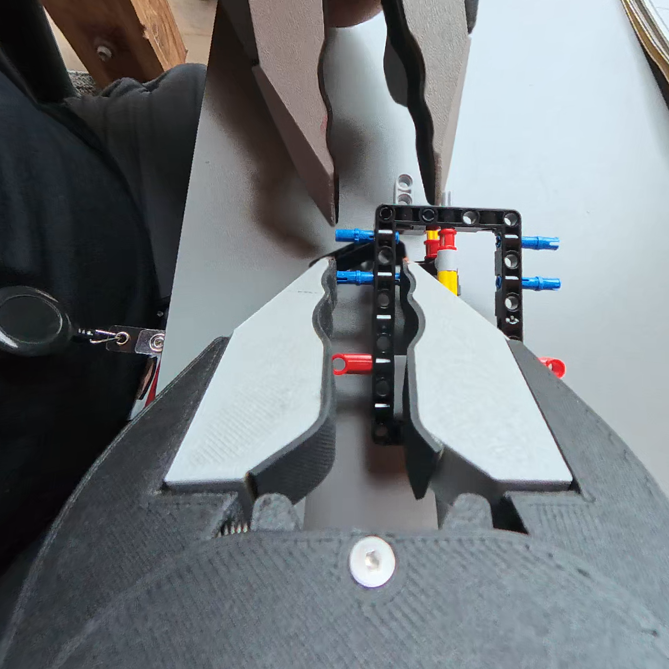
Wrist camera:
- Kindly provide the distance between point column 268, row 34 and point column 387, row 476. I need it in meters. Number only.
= 0.166
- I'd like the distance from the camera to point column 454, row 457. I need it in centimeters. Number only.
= 6.8
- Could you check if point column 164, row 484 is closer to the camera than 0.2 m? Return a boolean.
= True
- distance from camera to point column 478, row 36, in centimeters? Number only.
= 20.8
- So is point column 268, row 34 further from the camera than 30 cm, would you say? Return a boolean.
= False
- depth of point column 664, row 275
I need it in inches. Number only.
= 6.9
